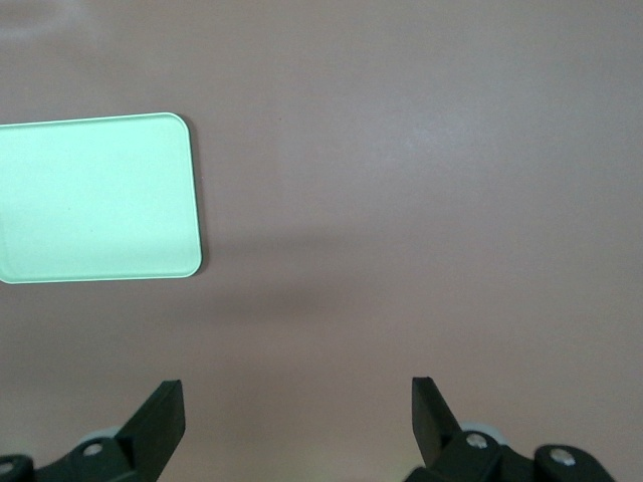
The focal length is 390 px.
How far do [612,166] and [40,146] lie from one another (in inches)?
35.44

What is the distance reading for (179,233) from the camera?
25.25 inches

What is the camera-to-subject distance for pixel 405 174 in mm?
600

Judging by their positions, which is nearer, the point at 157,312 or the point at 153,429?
the point at 153,429

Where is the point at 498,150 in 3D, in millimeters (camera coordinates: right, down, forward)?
(264, -140, 583)

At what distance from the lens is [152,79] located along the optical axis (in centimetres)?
60.8

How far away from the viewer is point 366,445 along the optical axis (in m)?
0.678

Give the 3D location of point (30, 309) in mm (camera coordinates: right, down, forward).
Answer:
(-526, 121, 691)

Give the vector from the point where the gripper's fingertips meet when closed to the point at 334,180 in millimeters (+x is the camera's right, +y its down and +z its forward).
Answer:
(27, -158, 447)

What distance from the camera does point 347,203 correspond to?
0.615 m

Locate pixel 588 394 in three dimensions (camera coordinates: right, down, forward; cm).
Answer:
(43.3, 24.9, 63.1)

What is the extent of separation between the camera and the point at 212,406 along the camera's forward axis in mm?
691

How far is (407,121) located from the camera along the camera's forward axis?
0.587m

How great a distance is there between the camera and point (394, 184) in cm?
60.4

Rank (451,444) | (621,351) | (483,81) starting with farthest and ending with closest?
(621,351) > (483,81) > (451,444)

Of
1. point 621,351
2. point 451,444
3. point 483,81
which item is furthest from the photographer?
point 621,351

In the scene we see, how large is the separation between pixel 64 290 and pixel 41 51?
39.5cm

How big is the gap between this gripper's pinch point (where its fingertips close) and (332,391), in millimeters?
541

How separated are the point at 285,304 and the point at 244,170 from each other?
9.05 inches

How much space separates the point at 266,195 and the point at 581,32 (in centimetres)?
51.4

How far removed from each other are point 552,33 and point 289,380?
0.672 meters

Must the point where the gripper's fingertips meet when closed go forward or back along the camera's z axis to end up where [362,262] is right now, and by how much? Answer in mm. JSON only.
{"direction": "forward", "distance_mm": 464}

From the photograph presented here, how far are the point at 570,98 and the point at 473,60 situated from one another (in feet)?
0.497

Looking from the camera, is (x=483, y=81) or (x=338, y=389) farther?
(x=338, y=389)

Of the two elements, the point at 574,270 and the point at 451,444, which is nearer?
the point at 451,444

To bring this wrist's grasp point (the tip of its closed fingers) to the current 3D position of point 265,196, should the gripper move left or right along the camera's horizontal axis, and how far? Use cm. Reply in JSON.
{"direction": "left", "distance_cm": 8.2}

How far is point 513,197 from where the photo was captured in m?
0.591
